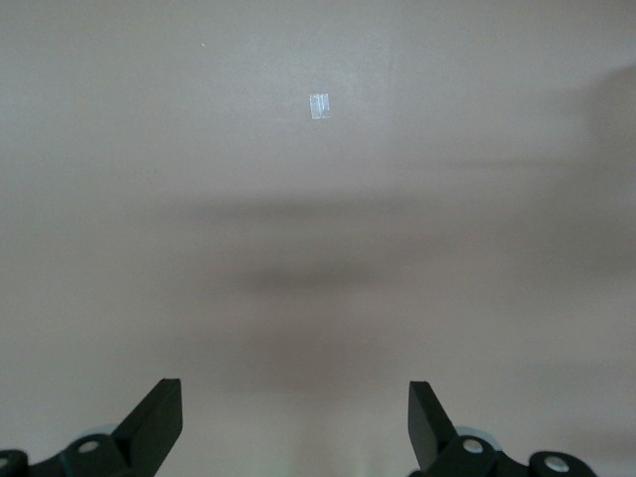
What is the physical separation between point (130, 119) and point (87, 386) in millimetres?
425

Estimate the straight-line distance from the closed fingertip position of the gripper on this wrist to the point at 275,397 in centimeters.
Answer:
48.8

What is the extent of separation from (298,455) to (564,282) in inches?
19.88

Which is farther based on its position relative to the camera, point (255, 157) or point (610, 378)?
point (610, 378)

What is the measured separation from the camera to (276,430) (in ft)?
2.066

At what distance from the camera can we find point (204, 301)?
570 mm

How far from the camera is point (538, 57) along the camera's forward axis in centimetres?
48.8

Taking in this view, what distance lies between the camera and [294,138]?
1.686ft

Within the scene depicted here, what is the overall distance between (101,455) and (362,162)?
466 mm

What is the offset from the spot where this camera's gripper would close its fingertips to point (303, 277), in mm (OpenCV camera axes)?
(-15, -11, 399)

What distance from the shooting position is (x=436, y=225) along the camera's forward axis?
1.789 feet

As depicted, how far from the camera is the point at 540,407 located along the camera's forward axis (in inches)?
24.44

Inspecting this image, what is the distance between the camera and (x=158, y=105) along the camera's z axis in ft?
1.642

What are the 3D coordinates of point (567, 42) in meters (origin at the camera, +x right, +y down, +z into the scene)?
(0.312, -0.254, 0.483)

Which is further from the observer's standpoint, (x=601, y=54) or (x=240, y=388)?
(x=240, y=388)

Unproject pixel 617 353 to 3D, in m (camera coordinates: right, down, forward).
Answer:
(0.462, 0.172, 0.595)

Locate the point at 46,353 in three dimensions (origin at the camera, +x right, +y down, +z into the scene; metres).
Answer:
(-0.431, 0.173, 0.598)

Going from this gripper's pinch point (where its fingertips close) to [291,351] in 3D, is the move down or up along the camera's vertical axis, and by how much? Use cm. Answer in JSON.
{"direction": "down", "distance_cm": 10.4}

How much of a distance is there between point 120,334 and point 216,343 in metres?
0.147

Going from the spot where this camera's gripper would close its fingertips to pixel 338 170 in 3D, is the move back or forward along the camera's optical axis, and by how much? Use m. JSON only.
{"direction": "forward", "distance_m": 0.361}

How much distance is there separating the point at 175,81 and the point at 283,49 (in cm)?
14.6

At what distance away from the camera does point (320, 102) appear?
502 mm

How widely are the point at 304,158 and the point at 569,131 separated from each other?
1.177 ft

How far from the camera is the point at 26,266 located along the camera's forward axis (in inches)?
21.99
